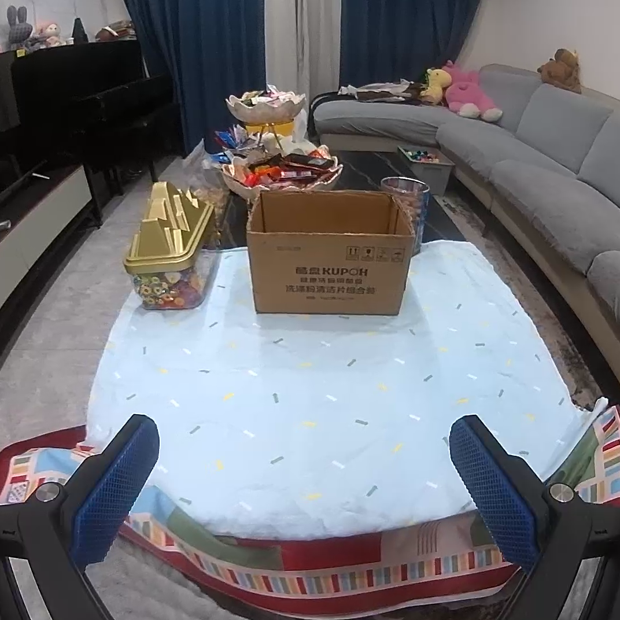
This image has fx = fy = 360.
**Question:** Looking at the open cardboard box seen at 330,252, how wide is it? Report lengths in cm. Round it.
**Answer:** 24 centimeters.

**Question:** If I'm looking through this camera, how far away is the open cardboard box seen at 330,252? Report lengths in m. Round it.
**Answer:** 0.49 meters.

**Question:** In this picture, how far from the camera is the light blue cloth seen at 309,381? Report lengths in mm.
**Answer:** 479 millimeters.

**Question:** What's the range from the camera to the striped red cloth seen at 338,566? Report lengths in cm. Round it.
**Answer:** 39 centimeters.

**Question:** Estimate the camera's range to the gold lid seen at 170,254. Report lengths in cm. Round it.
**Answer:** 53 centimeters.

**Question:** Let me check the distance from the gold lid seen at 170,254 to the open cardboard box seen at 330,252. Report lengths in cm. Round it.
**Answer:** 25 centimeters.

